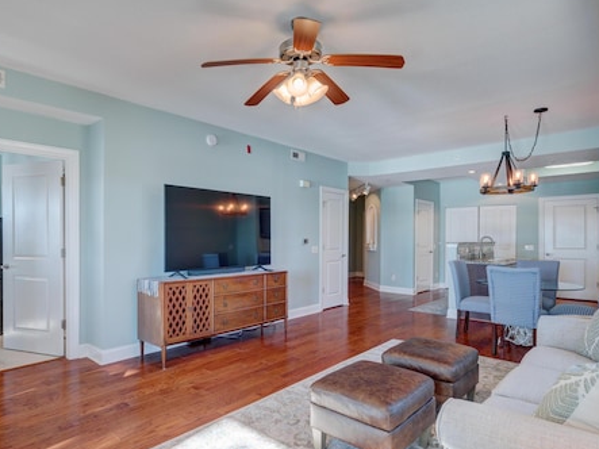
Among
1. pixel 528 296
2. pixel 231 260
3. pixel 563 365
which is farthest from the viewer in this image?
pixel 231 260

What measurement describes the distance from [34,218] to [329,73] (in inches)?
129

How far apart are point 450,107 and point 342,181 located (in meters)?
2.89

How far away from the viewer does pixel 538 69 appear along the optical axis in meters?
3.32

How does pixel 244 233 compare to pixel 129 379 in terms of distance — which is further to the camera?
pixel 244 233

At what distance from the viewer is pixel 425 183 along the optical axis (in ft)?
29.4

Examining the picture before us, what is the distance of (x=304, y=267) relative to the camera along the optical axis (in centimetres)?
602

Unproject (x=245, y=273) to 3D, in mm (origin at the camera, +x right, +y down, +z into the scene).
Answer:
(-620, 567, 4268)

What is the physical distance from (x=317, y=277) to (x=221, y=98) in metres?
3.41

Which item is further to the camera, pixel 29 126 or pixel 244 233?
pixel 244 233

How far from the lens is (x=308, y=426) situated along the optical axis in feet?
7.83

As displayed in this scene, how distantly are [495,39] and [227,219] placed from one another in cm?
305

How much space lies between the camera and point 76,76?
330 centimetres

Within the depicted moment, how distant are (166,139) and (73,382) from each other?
257cm

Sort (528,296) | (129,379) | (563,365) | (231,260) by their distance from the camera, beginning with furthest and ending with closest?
(231,260), (528,296), (129,379), (563,365)

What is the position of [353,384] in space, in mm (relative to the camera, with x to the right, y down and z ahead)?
(290, 872, 2029)

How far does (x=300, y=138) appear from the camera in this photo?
5404 mm

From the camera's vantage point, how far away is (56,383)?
120 inches

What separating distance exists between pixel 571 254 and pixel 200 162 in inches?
302

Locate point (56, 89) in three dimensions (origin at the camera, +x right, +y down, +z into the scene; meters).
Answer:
(-2.17, -1.19, 3.38)

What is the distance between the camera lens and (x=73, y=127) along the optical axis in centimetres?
380

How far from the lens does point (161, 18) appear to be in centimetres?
249

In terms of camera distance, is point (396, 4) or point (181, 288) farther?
point (181, 288)
